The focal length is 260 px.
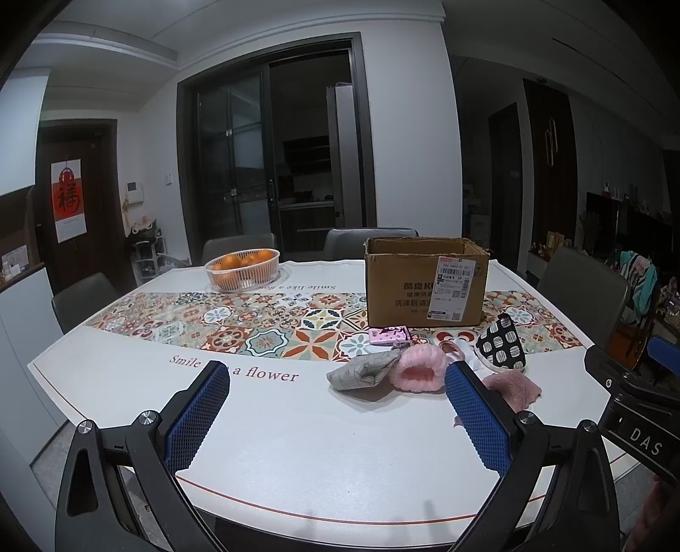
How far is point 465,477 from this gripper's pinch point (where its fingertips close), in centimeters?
22.7

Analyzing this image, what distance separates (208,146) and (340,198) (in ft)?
3.934

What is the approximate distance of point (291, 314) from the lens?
1.937 feet

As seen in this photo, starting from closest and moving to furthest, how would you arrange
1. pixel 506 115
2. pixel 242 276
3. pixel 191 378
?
1. pixel 191 378
2. pixel 242 276
3. pixel 506 115

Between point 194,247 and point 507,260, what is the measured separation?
3.540 meters

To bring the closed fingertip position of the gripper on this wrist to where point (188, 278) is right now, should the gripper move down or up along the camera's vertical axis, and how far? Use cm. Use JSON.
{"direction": "up", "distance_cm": 7.7}

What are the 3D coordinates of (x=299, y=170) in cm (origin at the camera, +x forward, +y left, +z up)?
(366.4, 56.3, 180.8)

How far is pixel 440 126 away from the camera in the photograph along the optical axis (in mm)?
1354

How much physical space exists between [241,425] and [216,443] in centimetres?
4.5

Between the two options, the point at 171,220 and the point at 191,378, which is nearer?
the point at 191,378

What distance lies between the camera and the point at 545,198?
1938mm

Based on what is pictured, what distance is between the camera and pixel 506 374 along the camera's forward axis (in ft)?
0.859

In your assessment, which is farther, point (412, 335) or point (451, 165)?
point (451, 165)

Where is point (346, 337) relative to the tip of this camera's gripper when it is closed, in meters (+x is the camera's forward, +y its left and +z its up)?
(0.356, -0.018, -0.056)

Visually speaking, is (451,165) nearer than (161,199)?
Yes

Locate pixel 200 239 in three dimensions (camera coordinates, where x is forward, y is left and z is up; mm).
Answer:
(2046, 1193, 432)

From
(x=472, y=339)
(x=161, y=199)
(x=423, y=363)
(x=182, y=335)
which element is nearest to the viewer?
(x=423, y=363)

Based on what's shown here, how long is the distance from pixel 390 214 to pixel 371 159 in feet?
1.267

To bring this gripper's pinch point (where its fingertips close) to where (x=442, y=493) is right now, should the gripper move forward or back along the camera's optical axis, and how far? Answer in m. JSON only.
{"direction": "forward", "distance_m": 0.058}

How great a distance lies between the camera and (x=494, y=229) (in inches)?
126.04

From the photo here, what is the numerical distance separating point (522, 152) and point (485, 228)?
1.418 meters

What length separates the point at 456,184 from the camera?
1483 millimetres

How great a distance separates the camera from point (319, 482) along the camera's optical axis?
0.721ft

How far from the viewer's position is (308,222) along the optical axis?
11.964ft

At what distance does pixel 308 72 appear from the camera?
190.7 centimetres

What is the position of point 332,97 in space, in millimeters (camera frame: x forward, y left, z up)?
(1597, 36, 1459)

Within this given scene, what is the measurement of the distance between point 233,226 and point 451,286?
191.8cm
